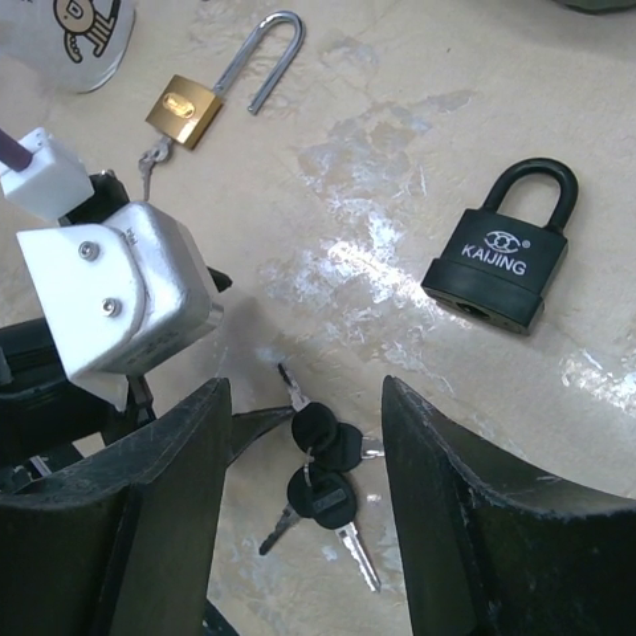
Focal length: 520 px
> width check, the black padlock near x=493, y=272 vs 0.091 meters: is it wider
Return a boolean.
False
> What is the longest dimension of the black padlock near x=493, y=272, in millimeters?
Measured end to end, the black padlock near x=493, y=272 is approximately 88 millimeters.
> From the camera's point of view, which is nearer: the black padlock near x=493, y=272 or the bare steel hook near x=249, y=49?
The black padlock near x=493, y=272 and the bare steel hook near x=249, y=49 differ in depth, and the closer of them is the black padlock.
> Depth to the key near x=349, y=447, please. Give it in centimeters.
The z-distance from the camera to the key near x=349, y=447 is 28 centimeters.
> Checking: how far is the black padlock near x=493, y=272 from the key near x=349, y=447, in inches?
The segment joining the black padlock near x=493, y=272 and the key near x=349, y=447 has a length of 5 inches.
